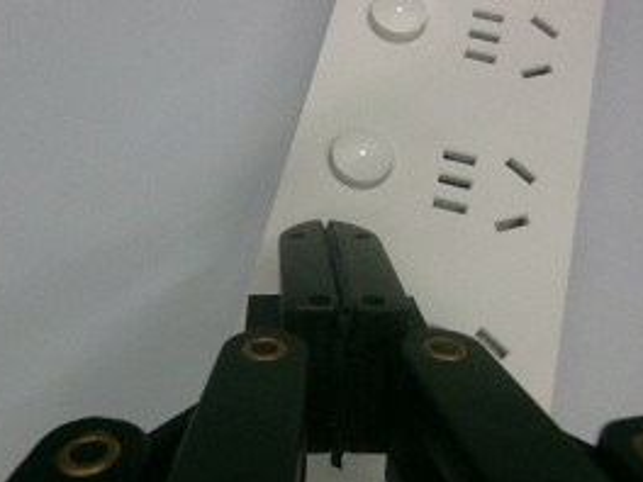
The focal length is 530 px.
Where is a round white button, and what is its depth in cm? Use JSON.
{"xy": [361, 159], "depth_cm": 12.0}
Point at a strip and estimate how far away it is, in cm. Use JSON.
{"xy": [505, 135], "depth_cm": 12.6}
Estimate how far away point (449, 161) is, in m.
0.124
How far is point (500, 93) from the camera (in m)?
0.129
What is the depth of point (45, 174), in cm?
15.9
